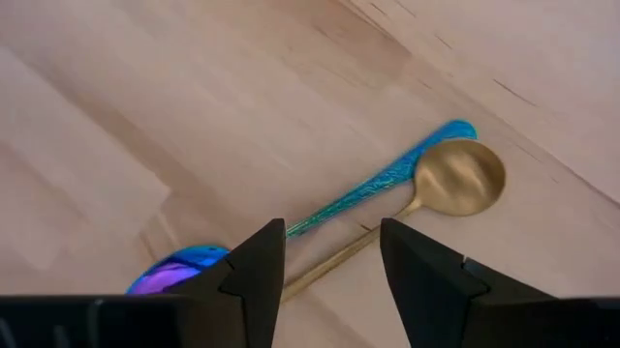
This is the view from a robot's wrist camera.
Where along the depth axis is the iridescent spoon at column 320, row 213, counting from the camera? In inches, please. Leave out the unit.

6.6

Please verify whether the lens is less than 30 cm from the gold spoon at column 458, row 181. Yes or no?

yes

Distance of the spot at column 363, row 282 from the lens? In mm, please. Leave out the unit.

165

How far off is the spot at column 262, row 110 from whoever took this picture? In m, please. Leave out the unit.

0.173

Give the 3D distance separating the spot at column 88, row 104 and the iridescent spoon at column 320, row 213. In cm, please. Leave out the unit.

15.0

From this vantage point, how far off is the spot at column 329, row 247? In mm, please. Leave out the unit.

168

